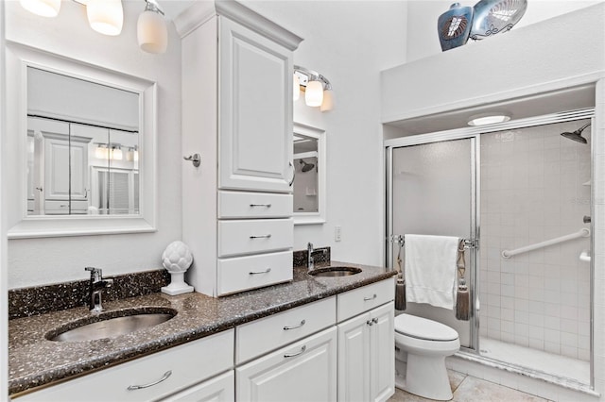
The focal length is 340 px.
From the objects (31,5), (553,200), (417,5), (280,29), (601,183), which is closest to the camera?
(31,5)

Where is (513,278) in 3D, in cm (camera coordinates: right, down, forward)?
(178, 66, 286)

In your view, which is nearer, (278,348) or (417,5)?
(278,348)

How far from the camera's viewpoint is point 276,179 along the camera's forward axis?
172 cm

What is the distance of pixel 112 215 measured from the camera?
4.66 feet

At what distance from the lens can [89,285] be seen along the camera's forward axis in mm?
1329

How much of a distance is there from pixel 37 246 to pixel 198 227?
588 millimetres

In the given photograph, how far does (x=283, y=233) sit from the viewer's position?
1.74 m

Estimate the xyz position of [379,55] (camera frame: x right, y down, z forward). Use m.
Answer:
(0.70, -1.33, 3.09)

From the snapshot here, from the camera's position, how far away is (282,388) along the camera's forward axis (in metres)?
1.37

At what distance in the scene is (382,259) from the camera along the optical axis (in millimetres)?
3025

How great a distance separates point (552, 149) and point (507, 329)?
152cm

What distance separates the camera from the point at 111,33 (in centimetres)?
130

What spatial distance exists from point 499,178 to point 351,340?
198cm

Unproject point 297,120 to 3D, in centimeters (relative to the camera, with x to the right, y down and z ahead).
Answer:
(-3, -54, 225)

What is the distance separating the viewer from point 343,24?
2.68 m

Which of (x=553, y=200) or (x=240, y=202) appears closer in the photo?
(x=240, y=202)

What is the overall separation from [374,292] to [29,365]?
1548mm

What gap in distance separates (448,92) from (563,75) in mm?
741

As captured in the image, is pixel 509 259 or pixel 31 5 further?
pixel 509 259

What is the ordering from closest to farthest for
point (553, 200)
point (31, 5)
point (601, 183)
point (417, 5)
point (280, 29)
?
point (31, 5) → point (280, 29) → point (601, 183) → point (553, 200) → point (417, 5)

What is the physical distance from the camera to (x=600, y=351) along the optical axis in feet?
6.64

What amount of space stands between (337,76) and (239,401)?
2.23 m
